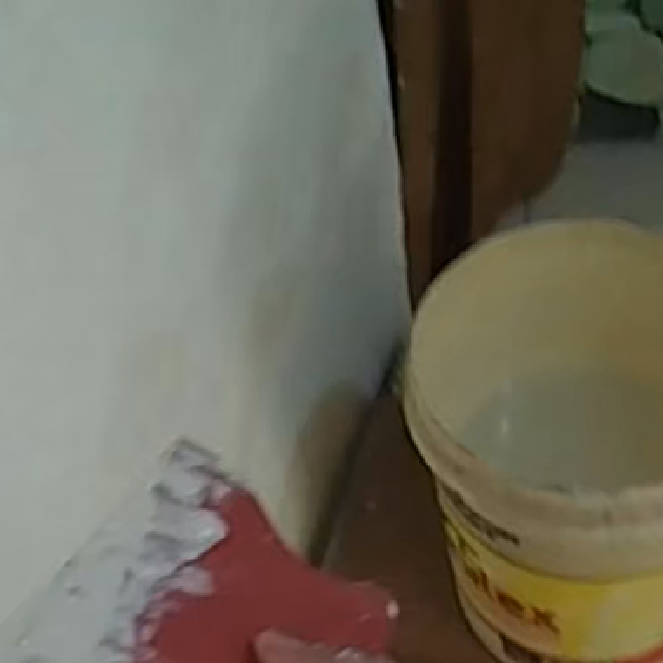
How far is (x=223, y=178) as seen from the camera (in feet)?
3.045

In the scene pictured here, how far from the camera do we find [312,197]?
1.150 meters

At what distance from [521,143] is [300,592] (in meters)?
1.562

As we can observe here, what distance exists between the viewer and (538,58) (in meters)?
1.788

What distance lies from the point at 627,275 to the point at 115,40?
0.545 meters

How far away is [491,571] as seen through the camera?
1.029 metres

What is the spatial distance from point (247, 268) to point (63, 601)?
639 mm

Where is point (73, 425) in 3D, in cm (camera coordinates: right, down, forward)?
(-16.8, 6.1, 76.4)

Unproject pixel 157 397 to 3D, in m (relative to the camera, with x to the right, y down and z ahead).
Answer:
(-0.133, 0.050, 0.889)

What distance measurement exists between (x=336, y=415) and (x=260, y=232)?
1.160ft

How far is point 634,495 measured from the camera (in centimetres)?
85.3

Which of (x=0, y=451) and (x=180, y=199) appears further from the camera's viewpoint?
(x=180, y=199)

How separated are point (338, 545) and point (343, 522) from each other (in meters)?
0.034

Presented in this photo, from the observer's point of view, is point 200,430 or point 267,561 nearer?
point 267,561

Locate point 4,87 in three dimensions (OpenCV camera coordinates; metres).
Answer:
(-0.179, -0.134, 0.630)

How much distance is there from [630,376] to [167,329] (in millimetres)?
453

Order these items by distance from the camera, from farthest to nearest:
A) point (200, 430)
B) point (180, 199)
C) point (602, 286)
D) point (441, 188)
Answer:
point (441, 188), point (602, 286), point (200, 430), point (180, 199)

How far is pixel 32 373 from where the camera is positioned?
2.325ft

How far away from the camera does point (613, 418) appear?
1.091 metres

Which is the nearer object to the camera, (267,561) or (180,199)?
(267,561)

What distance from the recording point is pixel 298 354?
3.885 ft

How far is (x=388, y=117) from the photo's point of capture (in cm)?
129.4

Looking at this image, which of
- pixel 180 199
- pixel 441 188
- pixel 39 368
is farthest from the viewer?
pixel 441 188
